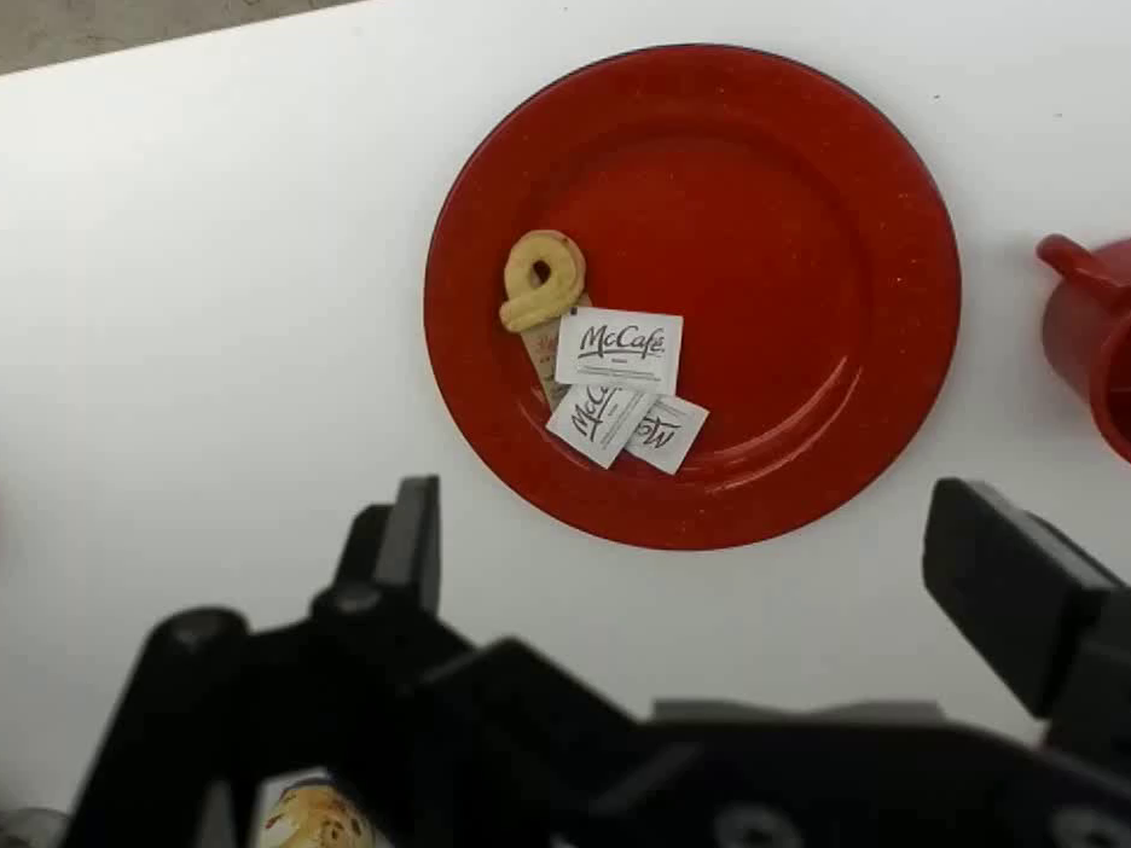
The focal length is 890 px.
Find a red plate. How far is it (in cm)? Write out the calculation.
Location: (738, 193)
Opposite edges: (424, 297), (958, 297)
Size in the image = 958 − 424 = 534 px
Actual size ≈ 26.2 cm
Depth = focal length × actual size ÷ size in the image = 890 × 26.2 ÷ 534 = 43.7 cm
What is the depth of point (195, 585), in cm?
59.8
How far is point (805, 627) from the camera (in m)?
0.52
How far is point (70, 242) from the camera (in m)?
0.52
